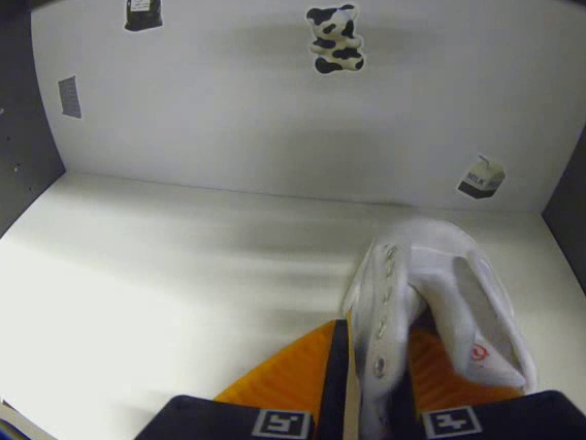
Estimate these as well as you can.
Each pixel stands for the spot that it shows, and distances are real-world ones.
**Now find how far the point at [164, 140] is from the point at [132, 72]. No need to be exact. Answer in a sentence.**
distance from the point at [132, 72] to the point at [164, 140] is roughly 7 centimetres

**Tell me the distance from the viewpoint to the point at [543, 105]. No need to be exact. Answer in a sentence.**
The point at [543, 105] sits 18 centimetres from the camera.

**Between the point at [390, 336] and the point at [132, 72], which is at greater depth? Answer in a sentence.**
Depth comparison of the point at [390, 336] and the point at [132, 72]: the farther is the point at [132, 72].

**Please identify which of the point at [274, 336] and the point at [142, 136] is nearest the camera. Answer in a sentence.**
Between the point at [274, 336] and the point at [142, 136], the one more in the foreground is the point at [274, 336].

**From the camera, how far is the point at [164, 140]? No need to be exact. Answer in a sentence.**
In this image, the depth of the point at [164, 140] is roughly 26 centimetres.

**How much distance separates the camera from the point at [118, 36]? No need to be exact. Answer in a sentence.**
In this image, the depth of the point at [118, 36] is roughly 20 centimetres.

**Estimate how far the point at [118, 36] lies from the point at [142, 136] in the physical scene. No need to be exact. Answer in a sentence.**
Going straight from the point at [142, 136] to the point at [118, 36] covers 10 centimetres.

